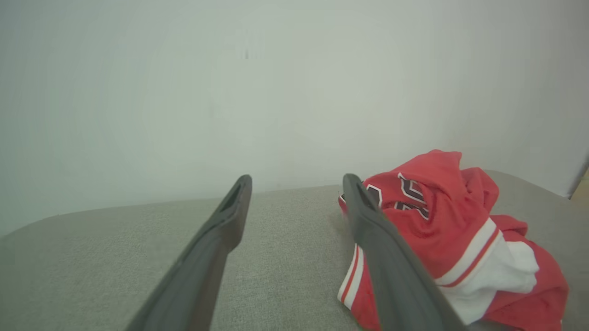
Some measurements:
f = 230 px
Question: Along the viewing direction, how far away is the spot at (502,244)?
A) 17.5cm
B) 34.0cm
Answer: A

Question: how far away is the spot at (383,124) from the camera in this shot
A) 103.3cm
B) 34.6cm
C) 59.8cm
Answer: C

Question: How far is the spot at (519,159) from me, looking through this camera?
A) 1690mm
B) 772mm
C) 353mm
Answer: B

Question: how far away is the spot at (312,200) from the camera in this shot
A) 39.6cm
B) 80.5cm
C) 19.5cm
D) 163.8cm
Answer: A

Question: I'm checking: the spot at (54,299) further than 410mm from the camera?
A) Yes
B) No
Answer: B

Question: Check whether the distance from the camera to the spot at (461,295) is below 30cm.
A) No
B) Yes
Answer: B

